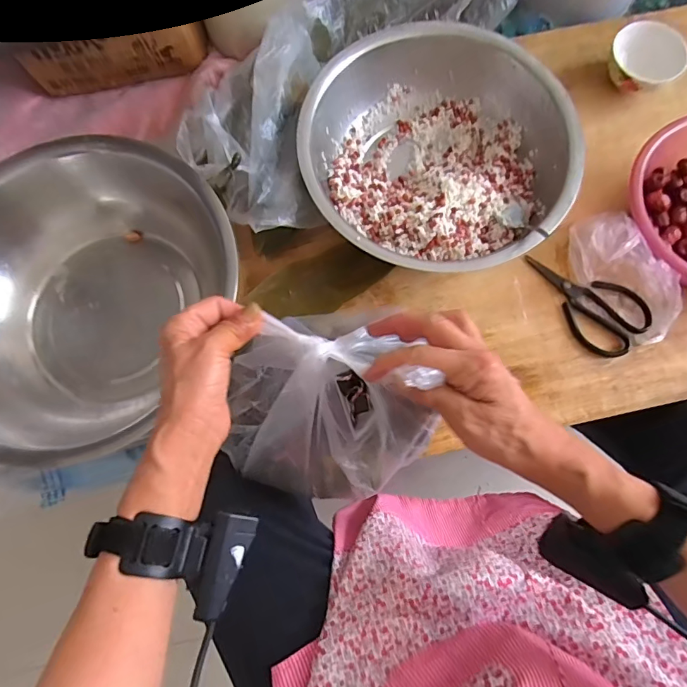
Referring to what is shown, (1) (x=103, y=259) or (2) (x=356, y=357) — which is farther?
(1) (x=103, y=259)

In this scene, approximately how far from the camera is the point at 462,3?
0.598 metres

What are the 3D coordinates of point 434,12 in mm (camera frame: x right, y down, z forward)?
(119, -433, 595)

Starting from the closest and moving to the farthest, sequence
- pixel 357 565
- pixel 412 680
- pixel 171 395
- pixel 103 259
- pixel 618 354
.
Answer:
1. pixel 171 395
2. pixel 412 680
3. pixel 357 565
4. pixel 618 354
5. pixel 103 259

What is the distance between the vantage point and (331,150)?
0.574 meters

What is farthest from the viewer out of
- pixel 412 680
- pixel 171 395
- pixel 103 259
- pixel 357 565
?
pixel 103 259

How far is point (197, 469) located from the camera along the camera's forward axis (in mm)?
318

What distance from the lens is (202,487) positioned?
326 mm

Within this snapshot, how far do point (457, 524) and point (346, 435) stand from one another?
23.9cm

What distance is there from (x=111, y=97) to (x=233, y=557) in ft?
2.287

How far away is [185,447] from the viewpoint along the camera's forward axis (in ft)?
1.007

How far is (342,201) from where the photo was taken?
544mm

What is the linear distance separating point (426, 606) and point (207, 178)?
19.82 inches

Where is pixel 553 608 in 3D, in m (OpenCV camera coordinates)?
(0.177, 0.223, 0.384)

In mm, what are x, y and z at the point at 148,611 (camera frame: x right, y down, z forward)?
(-118, 162, 275)

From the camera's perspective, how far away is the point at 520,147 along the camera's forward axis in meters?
0.587

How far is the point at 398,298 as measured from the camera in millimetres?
557

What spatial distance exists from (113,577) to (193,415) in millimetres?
105

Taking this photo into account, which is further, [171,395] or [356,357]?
[356,357]

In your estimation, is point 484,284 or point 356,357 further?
point 484,284

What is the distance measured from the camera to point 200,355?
0.329 metres

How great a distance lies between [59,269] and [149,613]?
52.8 cm

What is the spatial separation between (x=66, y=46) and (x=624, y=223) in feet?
2.487
